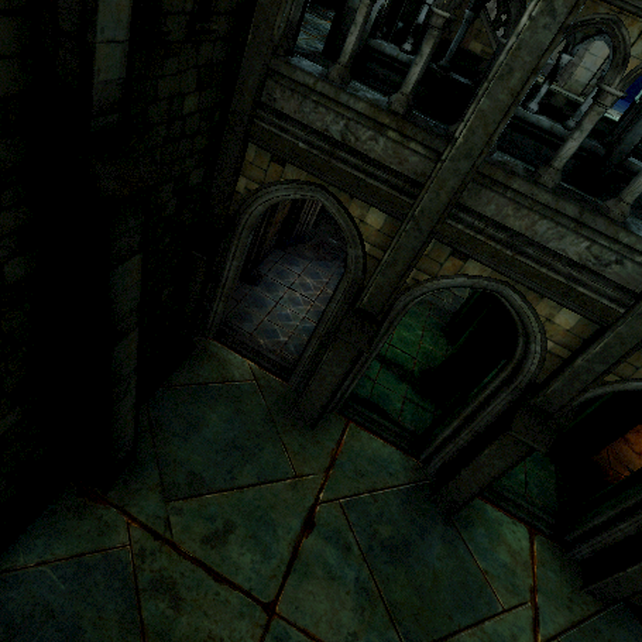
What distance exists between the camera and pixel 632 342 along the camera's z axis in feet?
21.8

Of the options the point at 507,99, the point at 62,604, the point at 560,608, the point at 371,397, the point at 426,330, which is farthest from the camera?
the point at 426,330

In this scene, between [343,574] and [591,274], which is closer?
[591,274]

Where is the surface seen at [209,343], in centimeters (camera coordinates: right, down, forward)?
(-253, 48, 999)

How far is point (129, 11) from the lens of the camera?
3390mm

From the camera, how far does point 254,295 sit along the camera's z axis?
1200 cm

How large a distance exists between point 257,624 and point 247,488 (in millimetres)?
1980

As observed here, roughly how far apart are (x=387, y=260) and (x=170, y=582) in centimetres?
574

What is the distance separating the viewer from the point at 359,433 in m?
9.85

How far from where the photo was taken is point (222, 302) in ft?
31.1

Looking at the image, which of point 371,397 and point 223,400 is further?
point 371,397

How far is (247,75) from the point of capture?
627cm

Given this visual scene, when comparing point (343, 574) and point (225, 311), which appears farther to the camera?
point (225, 311)

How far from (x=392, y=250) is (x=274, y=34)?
136 inches

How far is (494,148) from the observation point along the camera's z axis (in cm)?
622

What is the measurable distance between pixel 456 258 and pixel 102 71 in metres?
5.36

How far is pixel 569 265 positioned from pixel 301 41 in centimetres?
961

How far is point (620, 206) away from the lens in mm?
6081

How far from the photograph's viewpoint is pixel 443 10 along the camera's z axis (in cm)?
545

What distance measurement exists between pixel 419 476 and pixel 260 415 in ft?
11.6

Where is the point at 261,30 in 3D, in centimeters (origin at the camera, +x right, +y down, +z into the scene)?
(-82, -396, 589)

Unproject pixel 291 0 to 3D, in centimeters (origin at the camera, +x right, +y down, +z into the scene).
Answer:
(-41, -433, 585)

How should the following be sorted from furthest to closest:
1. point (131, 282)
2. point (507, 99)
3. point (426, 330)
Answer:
1. point (426, 330)
2. point (507, 99)
3. point (131, 282)
